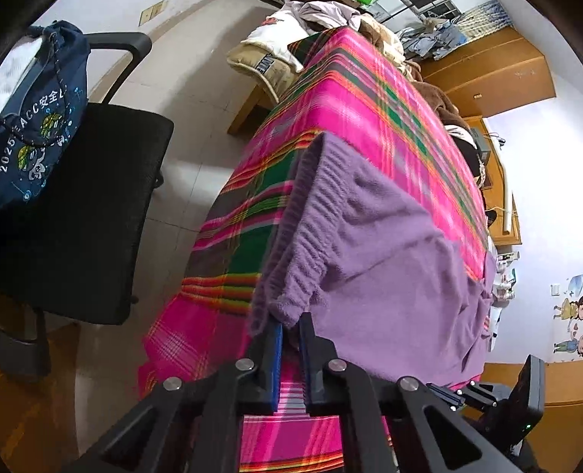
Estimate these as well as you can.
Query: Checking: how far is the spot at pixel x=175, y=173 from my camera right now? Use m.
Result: 0.783 meters
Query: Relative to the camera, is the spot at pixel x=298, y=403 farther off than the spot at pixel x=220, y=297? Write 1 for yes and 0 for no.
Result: 0
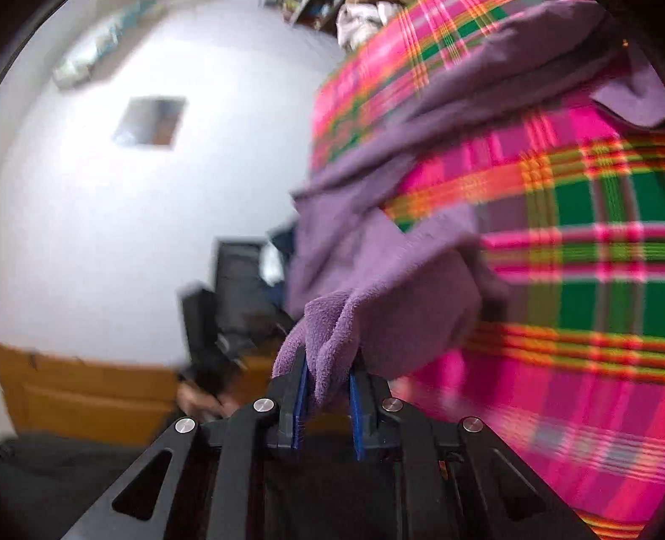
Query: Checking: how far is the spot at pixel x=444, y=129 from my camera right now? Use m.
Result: 0.201 meters
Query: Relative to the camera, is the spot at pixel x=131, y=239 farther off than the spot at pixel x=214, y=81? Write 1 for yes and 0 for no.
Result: 0
